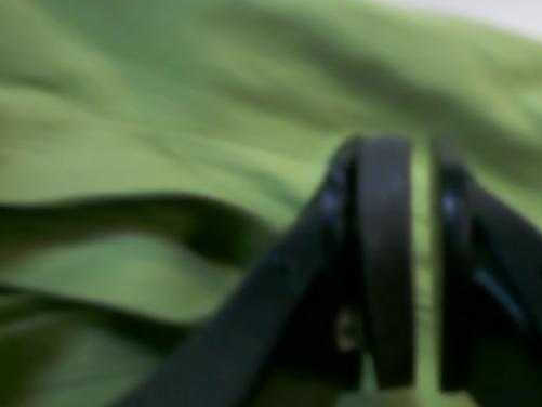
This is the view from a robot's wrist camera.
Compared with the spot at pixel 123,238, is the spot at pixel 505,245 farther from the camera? No
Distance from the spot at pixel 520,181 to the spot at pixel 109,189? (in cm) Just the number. 10.1
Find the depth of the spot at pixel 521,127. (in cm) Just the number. 14.3
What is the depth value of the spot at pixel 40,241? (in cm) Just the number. 15.6
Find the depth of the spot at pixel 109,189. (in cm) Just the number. 15.1
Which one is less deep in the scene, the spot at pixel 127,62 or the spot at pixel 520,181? spot at pixel 520,181
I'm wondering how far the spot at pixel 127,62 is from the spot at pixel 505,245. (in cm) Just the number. 12.5
